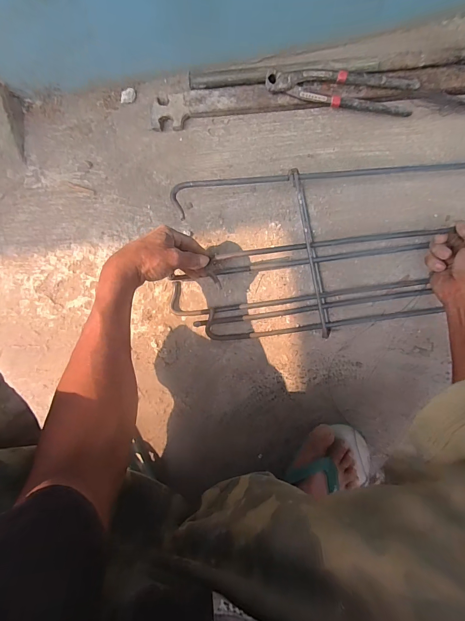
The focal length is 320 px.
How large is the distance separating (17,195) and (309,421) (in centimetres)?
61.6

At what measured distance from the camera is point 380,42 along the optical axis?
48.4cm

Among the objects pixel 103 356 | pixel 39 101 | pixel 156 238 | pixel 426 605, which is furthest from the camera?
pixel 39 101

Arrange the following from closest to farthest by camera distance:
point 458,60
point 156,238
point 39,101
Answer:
1. point 156,238
2. point 458,60
3. point 39,101

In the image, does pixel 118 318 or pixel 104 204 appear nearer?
pixel 118 318

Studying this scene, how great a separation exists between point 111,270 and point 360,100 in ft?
1.435

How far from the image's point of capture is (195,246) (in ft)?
1.509

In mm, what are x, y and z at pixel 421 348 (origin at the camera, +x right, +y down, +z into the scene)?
(308, 62, 522)

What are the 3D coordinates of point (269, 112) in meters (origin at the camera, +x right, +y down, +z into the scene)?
(0.060, -0.316, 0.513)

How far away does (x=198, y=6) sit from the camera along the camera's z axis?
2.198ft

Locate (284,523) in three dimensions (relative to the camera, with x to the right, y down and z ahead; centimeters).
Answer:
(3.8, 15.6, 23.4)

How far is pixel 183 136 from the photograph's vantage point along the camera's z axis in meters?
0.526

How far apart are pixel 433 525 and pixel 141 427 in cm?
47.0

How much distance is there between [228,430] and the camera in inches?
21.56

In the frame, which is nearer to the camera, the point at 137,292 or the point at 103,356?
the point at 103,356

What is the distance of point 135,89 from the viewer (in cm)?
52.3

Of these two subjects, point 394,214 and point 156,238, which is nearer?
point 156,238

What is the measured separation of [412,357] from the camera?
52.1 centimetres

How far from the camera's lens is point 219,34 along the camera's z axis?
713 millimetres

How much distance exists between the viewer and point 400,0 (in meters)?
0.629

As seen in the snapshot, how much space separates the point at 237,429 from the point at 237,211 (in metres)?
0.368

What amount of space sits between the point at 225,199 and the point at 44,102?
33.7 cm

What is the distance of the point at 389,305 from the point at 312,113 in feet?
1.089
